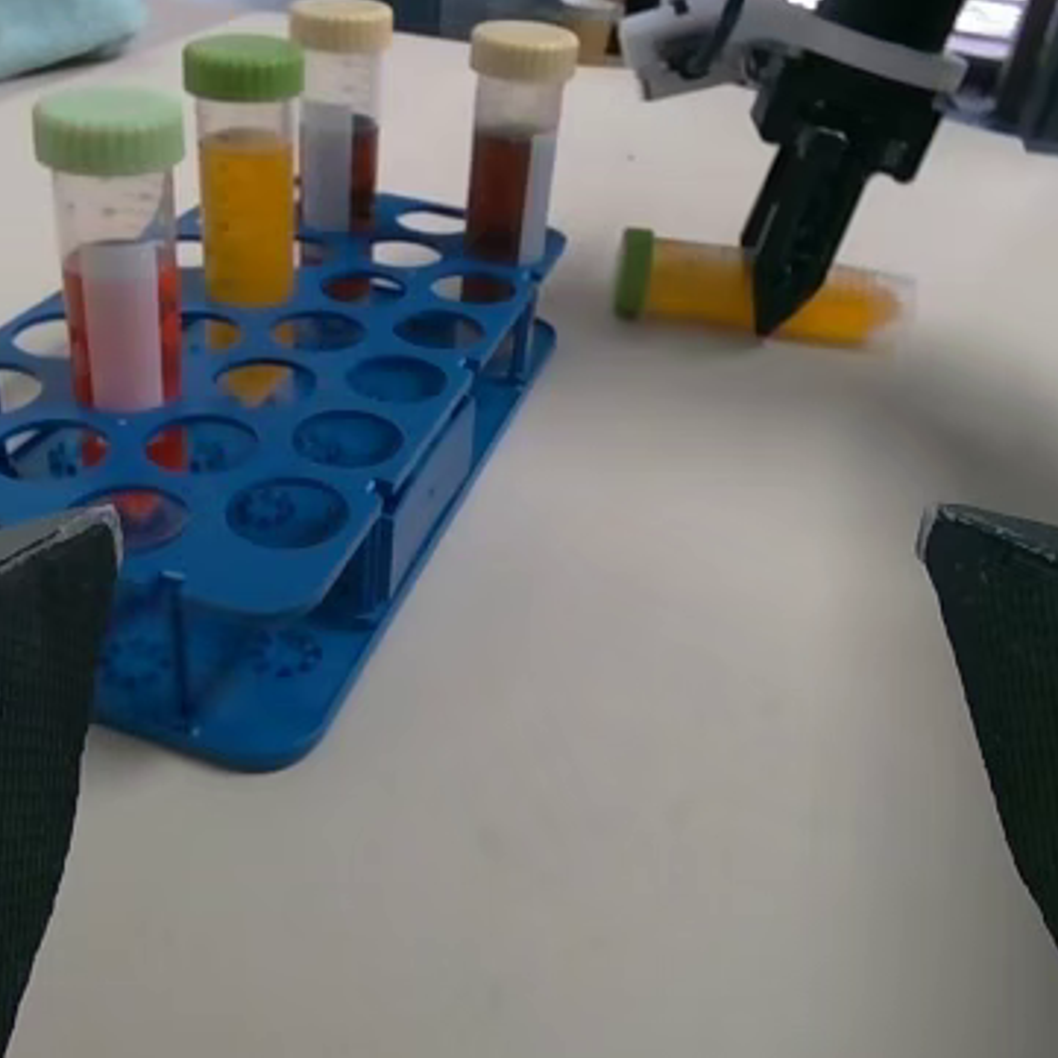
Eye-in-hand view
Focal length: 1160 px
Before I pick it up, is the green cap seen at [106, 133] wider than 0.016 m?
Yes

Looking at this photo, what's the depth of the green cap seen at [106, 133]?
25.5 cm or so.

